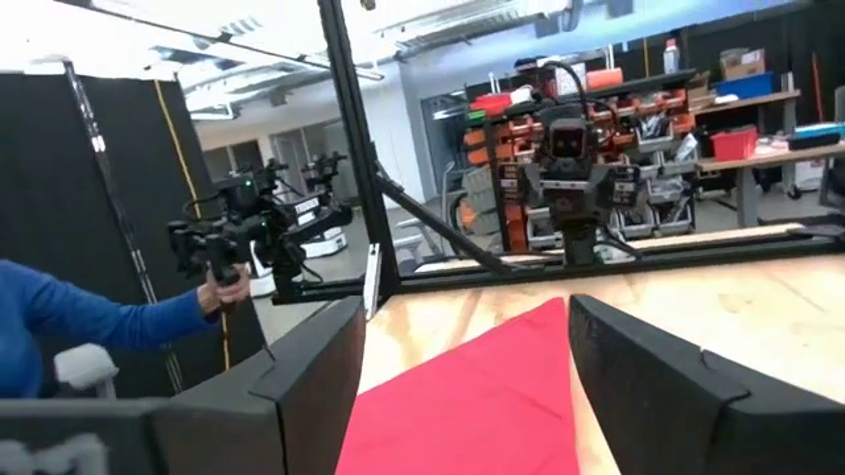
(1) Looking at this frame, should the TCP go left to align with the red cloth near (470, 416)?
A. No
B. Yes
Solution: A. No
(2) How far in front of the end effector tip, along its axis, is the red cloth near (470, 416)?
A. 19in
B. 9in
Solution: B. 9in
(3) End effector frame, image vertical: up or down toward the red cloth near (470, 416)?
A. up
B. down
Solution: B. down
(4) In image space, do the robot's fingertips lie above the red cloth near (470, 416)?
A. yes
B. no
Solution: A. yes
